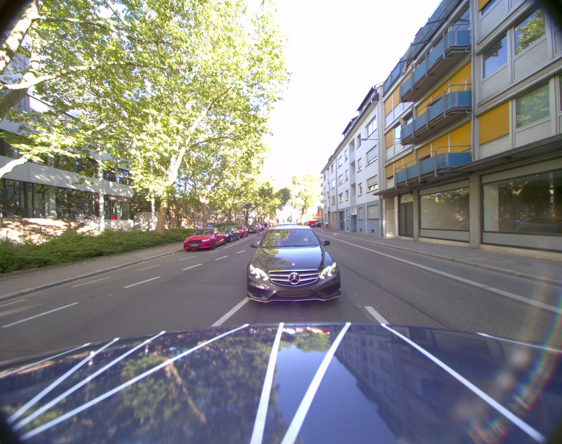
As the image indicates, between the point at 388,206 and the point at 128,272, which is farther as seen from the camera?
the point at 388,206

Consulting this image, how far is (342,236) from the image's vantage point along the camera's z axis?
22.0 meters

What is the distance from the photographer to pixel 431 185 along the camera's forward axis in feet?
37.7

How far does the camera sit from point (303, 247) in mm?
5152

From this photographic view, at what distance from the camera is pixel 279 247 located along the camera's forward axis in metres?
5.65

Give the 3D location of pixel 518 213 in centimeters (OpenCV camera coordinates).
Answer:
(1522, -73, 1273)

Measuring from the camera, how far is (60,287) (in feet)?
19.2

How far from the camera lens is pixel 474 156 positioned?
8.84m

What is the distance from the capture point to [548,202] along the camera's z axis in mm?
12659

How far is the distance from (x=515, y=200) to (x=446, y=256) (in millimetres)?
9282

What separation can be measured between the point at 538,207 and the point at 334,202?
2478 cm

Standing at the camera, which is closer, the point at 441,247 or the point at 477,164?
the point at 477,164

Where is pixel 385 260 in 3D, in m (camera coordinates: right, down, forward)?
(4.46, 1.55, 8.52)

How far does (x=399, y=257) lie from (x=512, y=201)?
1039 cm

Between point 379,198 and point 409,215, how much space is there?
4.48 meters

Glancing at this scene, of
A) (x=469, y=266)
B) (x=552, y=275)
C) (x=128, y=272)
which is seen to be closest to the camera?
(x=552, y=275)

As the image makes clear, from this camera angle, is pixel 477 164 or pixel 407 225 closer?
pixel 477 164

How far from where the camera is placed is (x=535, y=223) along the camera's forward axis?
41.7 ft

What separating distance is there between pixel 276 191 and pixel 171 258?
40.5 m

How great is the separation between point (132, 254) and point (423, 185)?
16718mm

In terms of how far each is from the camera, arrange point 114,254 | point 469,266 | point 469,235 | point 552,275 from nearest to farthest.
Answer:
point 552,275 → point 469,266 → point 469,235 → point 114,254

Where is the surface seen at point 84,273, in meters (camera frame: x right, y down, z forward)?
(-7.22, 1.81, 7.22)

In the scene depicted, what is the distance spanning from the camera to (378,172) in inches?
708
